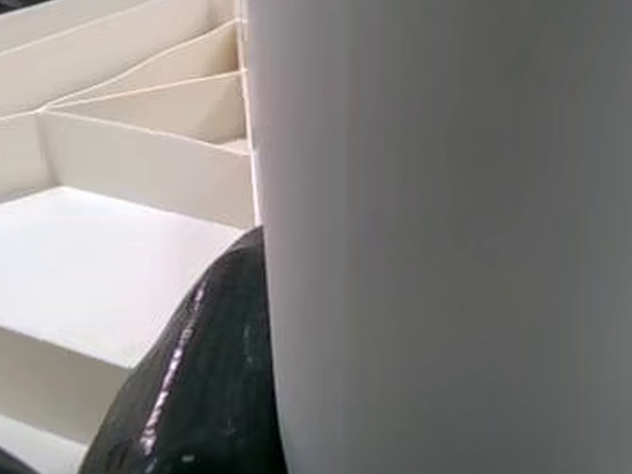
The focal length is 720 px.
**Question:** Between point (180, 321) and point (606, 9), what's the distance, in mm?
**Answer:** It comes to 45 mm.

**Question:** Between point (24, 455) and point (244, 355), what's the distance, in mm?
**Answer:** It comes to 156 mm.

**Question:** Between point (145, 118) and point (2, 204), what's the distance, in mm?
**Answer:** It comes to 64 mm.

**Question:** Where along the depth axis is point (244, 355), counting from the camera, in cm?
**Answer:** Looks like 6.3 cm.

